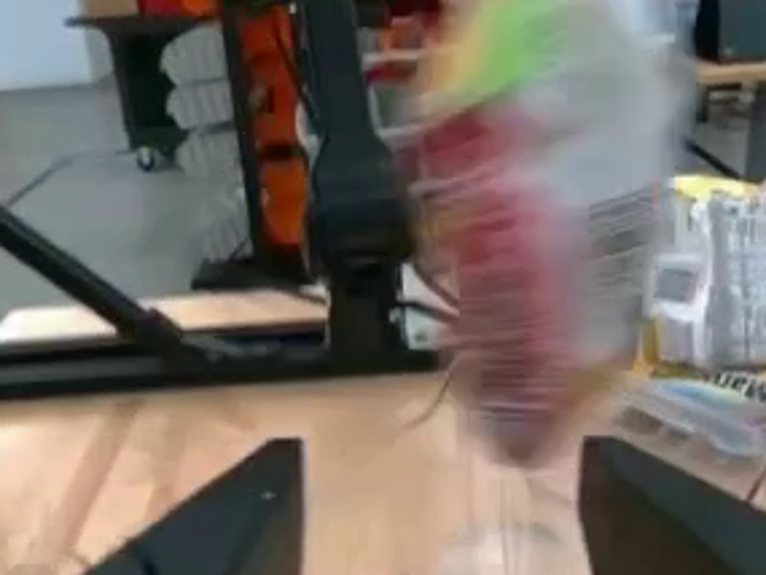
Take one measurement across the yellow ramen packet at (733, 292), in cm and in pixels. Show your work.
Actual size ≈ 12.0 cm
Endpoints: (733, 368), (735, 180)
Apparent size = sqrt((735 - 733)^2 + (368 - 180)^2) = 188 px
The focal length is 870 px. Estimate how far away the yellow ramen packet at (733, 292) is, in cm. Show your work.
Distance from the camera = focal length * actual size / apparent size = 870 * 12.0 / 188 = 55.5 cm
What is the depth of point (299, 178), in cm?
279.0
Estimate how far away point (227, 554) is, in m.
0.073
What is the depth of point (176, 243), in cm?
322.5
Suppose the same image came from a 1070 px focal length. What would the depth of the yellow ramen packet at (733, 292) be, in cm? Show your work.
Distance from the camera = focal length * actual size / apparent size = 1070 * 12.0 / 188 = 68.3 cm
